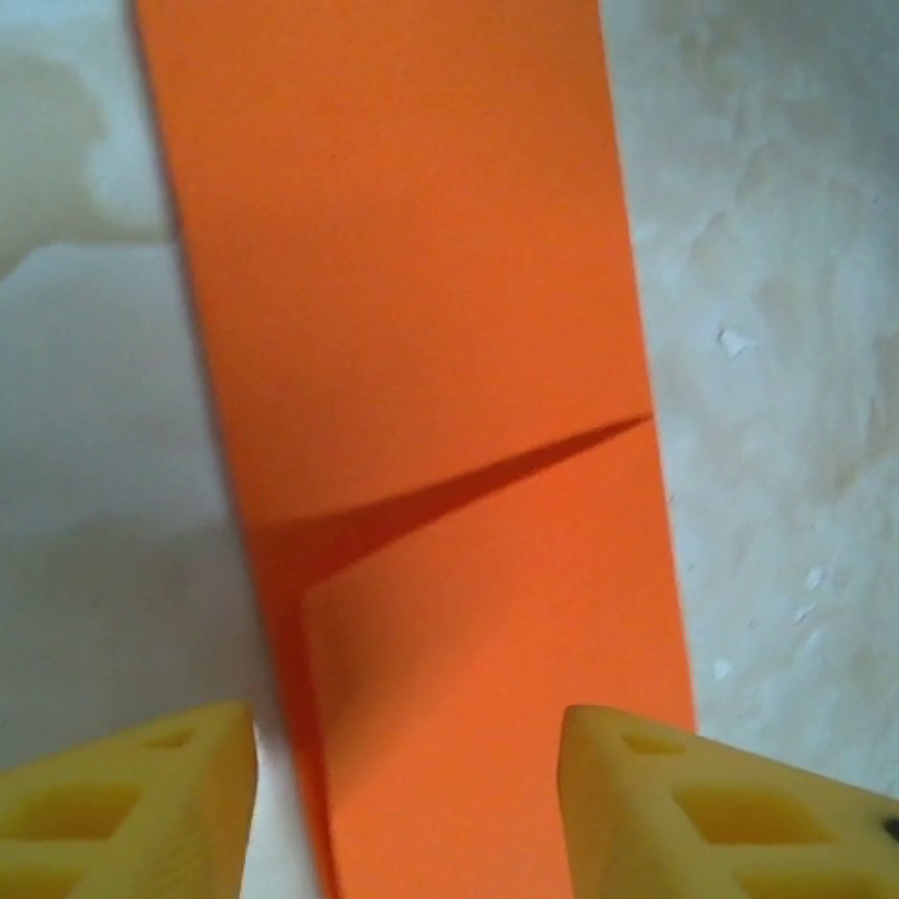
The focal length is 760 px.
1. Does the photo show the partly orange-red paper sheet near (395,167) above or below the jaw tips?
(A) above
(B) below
(A) above
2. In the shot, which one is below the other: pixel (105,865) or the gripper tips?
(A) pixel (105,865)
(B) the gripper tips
(A) pixel (105,865)
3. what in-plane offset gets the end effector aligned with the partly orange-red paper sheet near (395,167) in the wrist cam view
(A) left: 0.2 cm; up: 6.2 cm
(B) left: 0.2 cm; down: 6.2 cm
(A) left: 0.2 cm; up: 6.2 cm
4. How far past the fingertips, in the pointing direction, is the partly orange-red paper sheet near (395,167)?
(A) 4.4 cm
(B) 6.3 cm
(B) 6.3 cm
